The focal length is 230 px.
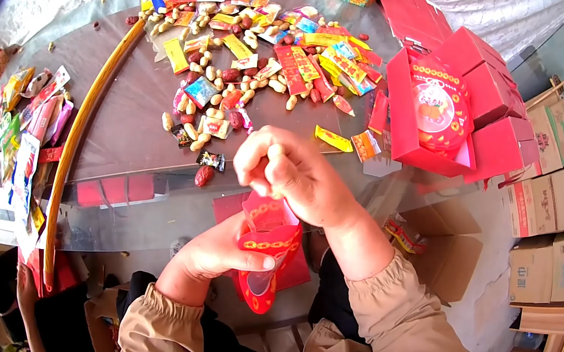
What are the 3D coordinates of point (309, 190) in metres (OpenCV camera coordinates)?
(0.023, 0.012, 0.191)

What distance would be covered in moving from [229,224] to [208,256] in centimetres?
4.7

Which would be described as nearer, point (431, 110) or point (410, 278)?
point (410, 278)

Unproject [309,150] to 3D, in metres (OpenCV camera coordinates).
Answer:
(0.023, -0.022, 0.193)

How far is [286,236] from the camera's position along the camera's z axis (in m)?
0.239

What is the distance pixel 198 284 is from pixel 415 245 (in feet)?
3.236

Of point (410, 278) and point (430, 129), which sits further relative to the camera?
point (430, 129)

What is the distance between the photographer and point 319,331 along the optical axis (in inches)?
13.38

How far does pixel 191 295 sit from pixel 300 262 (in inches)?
13.93

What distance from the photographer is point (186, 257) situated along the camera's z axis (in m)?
0.249

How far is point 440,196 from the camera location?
2.077ft

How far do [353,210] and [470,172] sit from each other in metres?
0.408

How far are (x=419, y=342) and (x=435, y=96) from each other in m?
0.459

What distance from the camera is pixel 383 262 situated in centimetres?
24.0

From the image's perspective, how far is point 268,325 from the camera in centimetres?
73.9

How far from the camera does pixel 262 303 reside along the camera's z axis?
295 millimetres

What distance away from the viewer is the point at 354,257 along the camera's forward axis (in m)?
0.244

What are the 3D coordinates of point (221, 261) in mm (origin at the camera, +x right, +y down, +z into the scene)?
(-68, 93, 233)

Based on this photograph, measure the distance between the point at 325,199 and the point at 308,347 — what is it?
295 millimetres

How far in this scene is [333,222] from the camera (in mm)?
213
